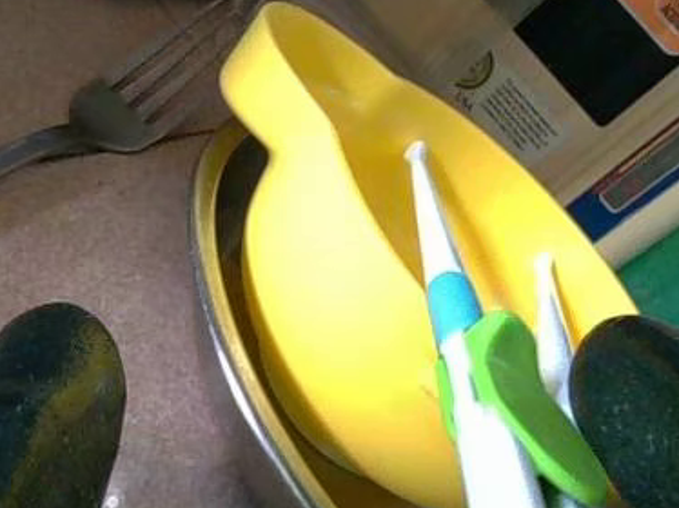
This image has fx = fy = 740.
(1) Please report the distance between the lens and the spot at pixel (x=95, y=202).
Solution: About 17.4 cm from the camera.
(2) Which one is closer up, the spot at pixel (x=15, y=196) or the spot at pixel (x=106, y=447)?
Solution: The closer one is the spot at pixel (x=106, y=447).
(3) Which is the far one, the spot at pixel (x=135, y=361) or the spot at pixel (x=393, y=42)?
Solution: The spot at pixel (x=393, y=42).
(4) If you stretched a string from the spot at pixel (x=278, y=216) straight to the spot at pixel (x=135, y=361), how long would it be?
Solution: 4.3 cm or so.
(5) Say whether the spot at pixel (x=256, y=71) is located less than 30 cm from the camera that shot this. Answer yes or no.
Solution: yes
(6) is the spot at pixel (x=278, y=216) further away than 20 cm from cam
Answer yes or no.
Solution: no
